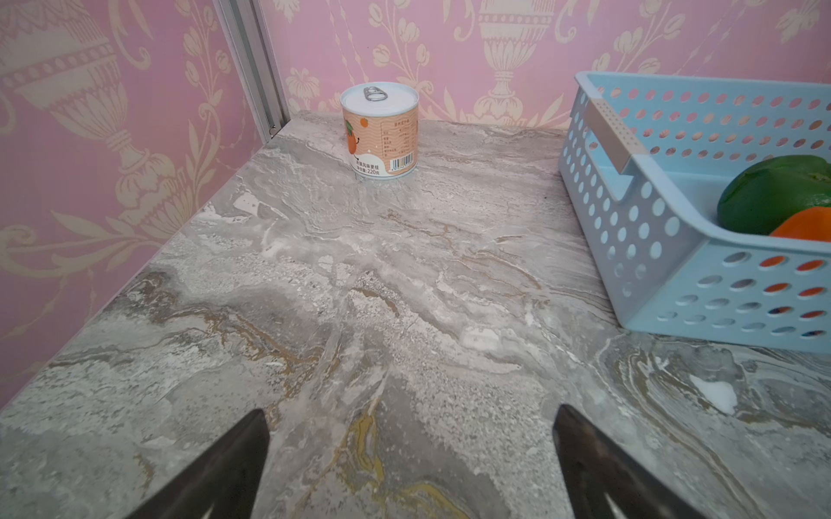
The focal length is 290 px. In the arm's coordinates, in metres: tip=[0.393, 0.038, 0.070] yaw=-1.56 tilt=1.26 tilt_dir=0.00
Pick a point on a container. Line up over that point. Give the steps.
Container: at (379, 105)
Spot straight below the gripper: (409, 467)
Gap right in the picture ~ -0.030 m
Gap up in the picture ~ 0.253 m
Picture right, in the arm's axes = (cos(yaw), sin(yaw)) = (cos(-1.56), sin(-1.56)) = (0.011, -1.000)
Picture up, in the arm's axes = (-sin(yaw), cos(yaw)) = (1.000, 0.011)
Move = gap right * picture right + gap up * picture up = -0.030 * (0.011, -1.000) + 0.253 * (1.000, 0.011) = (0.253, 0.033) m
Target = tip + move = (0.393, 0.038) + (0.253, 0.033) = (0.646, 0.071) m
Length of the move = sqrt(0.253**2 + 0.033**2) = 0.255 m
Already lined up (within 0.02 m)? 0.255 >= 0.02, so no
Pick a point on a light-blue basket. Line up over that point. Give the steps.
Light-blue basket: at (665, 136)
Spot straight below the gripper: (409, 467)
Gap right in the picture ~ 0.247 m
Gap up in the picture ~ 0.245 m
Picture right, in the arm's axes = (cos(yaw), sin(yaw)) = (cos(-1.56), sin(-1.56)) = (0.011, -1.000)
Picture up, in the arm's axes = (-sin(yaw), cos(yaw)) = (1.000, 0.011)
Move = gap right * picture right + gap up * picture up = 0.247 * (0.011, -1.000) + 0.245 * (1.000, 0.011) = (0.248, -0.244) m
Target = tip + move = (0.393, 0.038) + (0.248, -0.244) = (0.641, -0.206) m
Length of the move = sqrt(0.248**2 + (-0.244)**2) = 0.348 m
Already lined up (within 0.02 m)? 0.348 >= 0.02, so no
